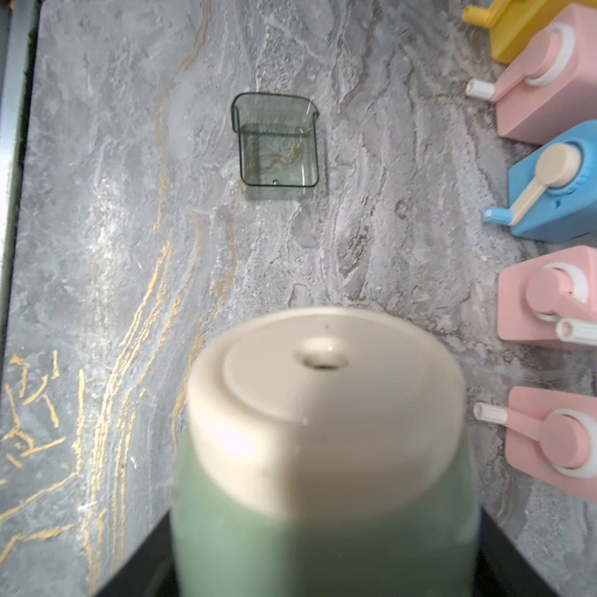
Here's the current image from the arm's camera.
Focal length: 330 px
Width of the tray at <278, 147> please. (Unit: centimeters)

5.6 centimeters

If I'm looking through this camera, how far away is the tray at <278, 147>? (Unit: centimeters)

23.8 centimeters

